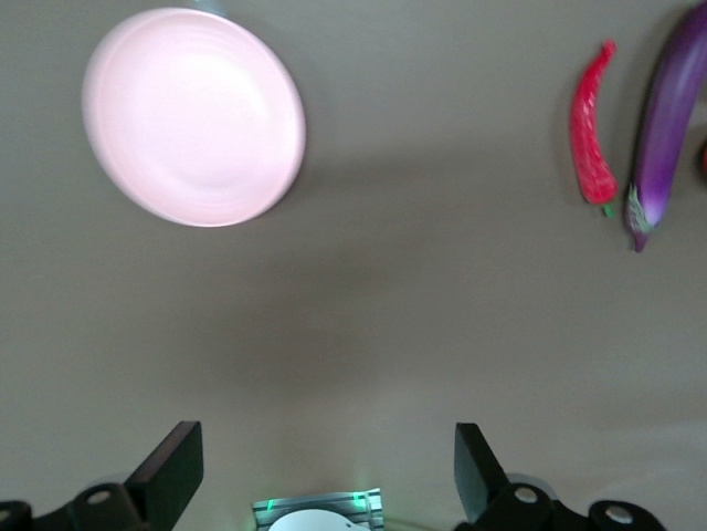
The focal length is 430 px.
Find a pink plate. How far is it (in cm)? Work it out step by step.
Pixel: (193, 117)
Edges: (121, 189), (264, 46)
Span in the image = √((264 - 121)² + (189 - 46)²) = 202 px
Real span ≈ 20.1 cm
Distance = focal length × real span / span in the image = 430 × 20.1 / 202 = 42.8 cm
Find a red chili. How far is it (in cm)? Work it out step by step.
Pixel: (590, 132)
Edges: (592, 59), (593, 204)
Span in the image = √((593 - 592)² + (204 - 59)²) = 145 px
Real span ≈ 14.7 cm
Distance = focal length × real span / span in the image = 430 × 14.7 / 145 = 43.6 cm
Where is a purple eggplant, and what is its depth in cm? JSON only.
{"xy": [665, 122], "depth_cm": 42.0}
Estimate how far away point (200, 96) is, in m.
0.41
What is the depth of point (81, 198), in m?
0.45
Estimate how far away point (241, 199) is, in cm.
45.0
